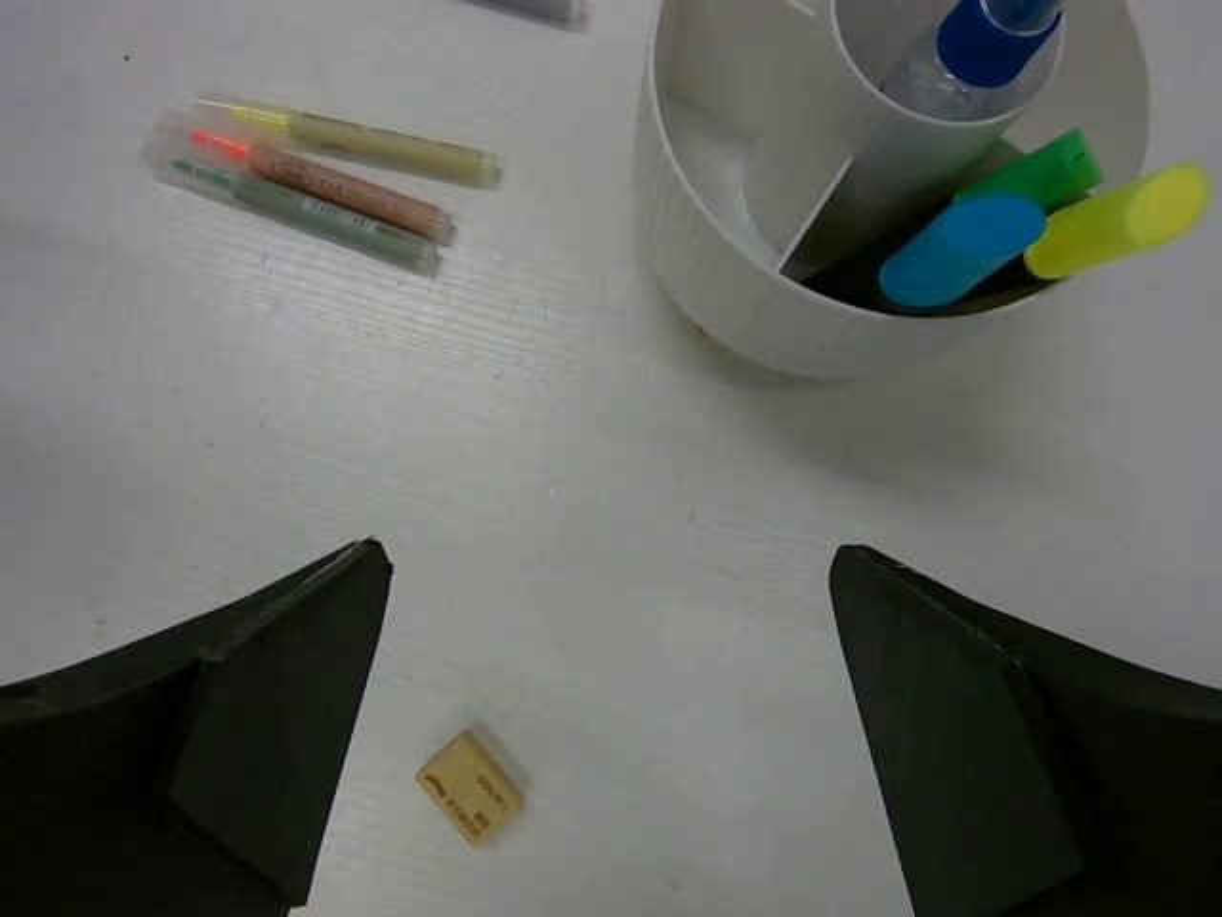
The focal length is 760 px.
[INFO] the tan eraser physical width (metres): 0.033
